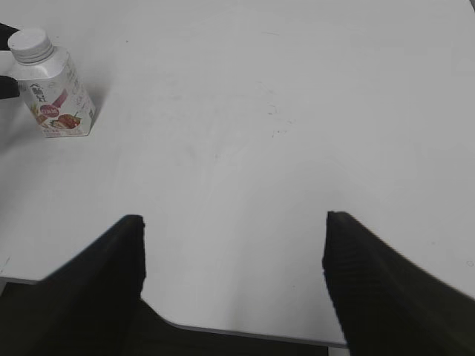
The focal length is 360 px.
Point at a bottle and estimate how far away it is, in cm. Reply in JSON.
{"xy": [54, 92], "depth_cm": 38.3}
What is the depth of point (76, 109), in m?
0.412
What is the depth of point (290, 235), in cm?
35.1
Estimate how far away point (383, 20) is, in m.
0.558
